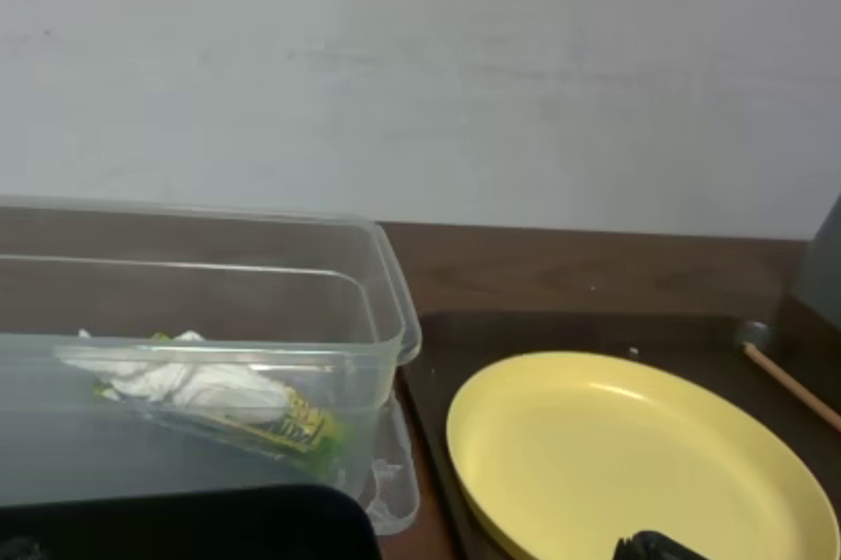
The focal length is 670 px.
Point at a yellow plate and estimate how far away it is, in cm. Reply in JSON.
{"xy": [602, 453], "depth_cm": 36.0}
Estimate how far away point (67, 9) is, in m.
0.50
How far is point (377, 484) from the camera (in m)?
0.33
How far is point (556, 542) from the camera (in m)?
0.31
